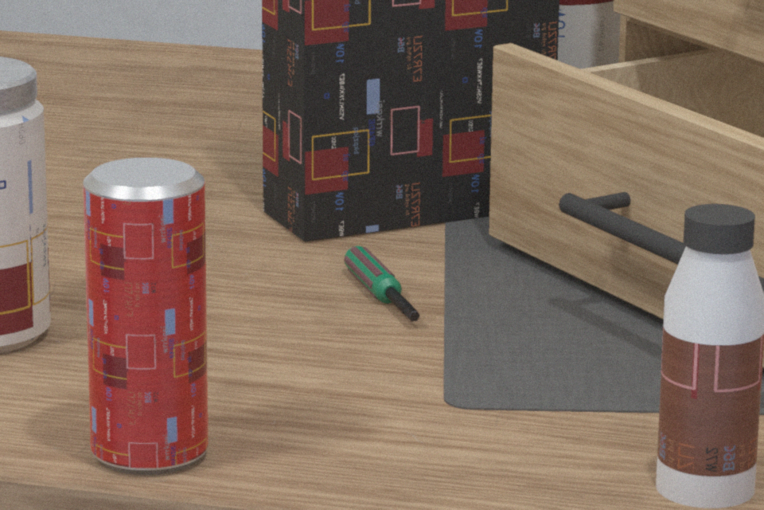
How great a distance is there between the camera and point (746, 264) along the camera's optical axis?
111.5 centimetres

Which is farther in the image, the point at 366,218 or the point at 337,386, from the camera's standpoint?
the point at 366,218

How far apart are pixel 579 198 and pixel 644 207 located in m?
0.034

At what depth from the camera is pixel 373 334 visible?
1.339 metres

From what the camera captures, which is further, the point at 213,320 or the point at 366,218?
the point at 366,218

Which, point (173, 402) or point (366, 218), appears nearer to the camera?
point (173, 402)

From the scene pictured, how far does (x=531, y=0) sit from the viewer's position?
1.490 metres

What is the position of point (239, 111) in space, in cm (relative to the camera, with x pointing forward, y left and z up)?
(173.6, 9.5, 9.5)

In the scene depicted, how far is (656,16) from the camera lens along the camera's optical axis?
1436 millimetres

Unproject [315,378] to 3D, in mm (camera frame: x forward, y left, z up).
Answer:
(1280, 33, -60)

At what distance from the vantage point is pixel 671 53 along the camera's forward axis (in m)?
1.504

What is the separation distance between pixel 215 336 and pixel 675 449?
292mm

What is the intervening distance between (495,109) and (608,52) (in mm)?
161

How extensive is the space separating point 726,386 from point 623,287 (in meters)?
0.248

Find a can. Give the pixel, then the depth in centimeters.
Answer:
[146,314], 113.8 centimeters

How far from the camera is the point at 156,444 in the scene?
1158mm

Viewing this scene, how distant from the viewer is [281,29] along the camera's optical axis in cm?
146.4

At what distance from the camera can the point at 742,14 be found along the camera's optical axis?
1.373m
